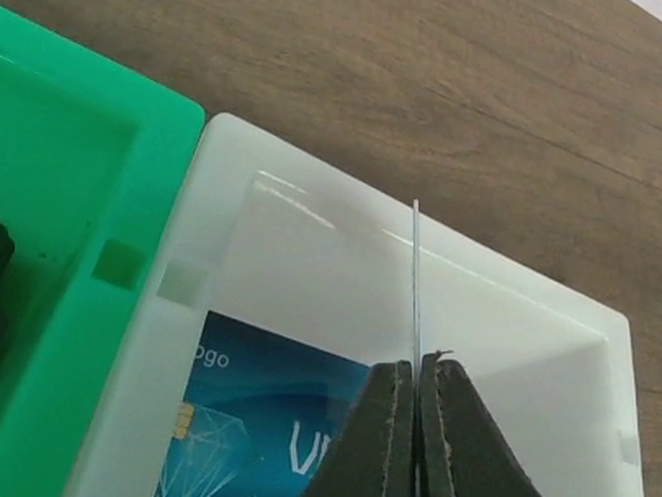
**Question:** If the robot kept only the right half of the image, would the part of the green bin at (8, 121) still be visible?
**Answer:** no

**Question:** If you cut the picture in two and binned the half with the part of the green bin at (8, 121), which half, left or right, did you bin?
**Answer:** left

